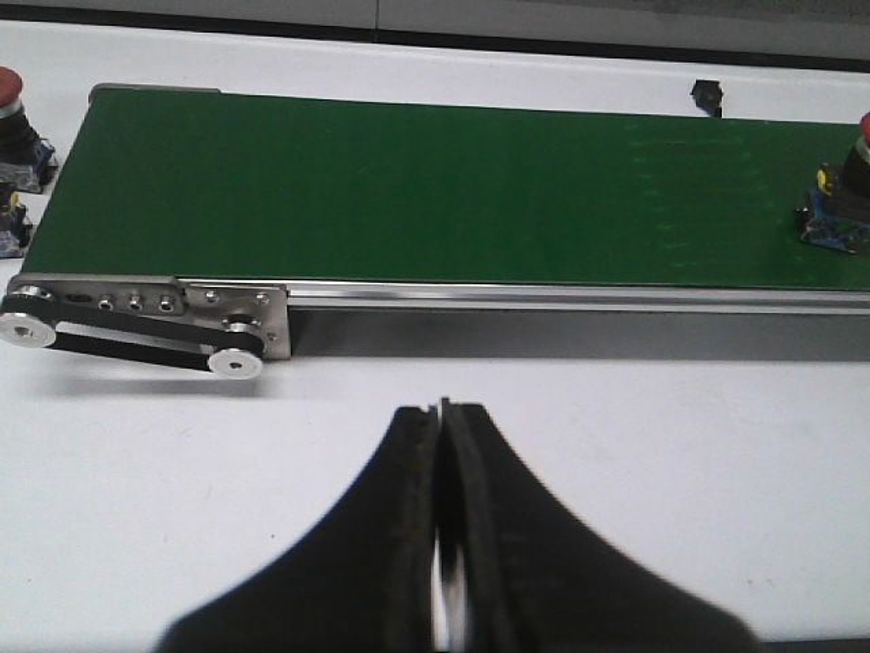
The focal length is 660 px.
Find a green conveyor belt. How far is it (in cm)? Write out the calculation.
Pixel: (182, 184)
Endpoints: (60, 180), (799, 201)
Size in the image = sqrt((799 - 60)**2 + (201 - 180)**2) = 739 px
Physical size ~ 43.2 cm
Distance = focal length * physical size / size in the image = 660 * 43.2 / 739 = 38.6 cm
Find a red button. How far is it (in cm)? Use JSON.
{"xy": [10, 82], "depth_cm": 40.4}
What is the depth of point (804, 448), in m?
0.390
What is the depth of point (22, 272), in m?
0.324
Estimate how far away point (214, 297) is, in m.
0.340
